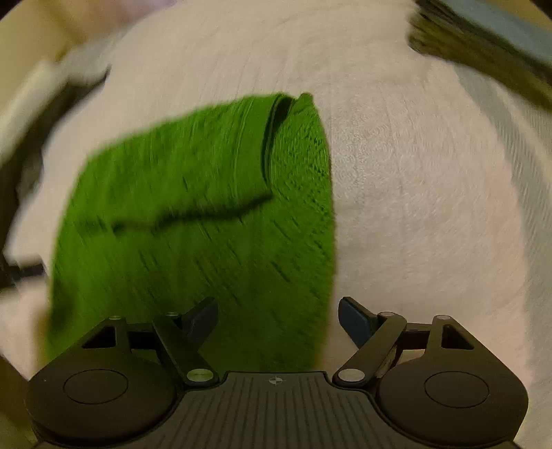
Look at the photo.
I want to know how far the point at <379, 281> is from the camera. [m] Roughly is fine. Reply in plain English.
=> 0.18m.
If I'm looking through this camera, how far away is the point at <349, 26>, in m? Roughly is fine. Reply in plain English.
=> 0.29m, roughly.
Range to the point at <280, 227>, in m? Roughly is fine. Reply in plain English.
=> It's 0.21m away.
what is distance of the point at <233, 172> to the camera
[m] Roughly is fine. Reply in plain English.
=> 0.23m, roughly.
How far is the point at <164, 287> from me, looking through this camera, in m? Roughly is fine. Reply in plain English.
=> Close to 0.22m.
Which one is more in the foreground, the point at <110, 137> or the point at <187, 247>? Reply in plain English.
=> Going with the point at <187, 247>.
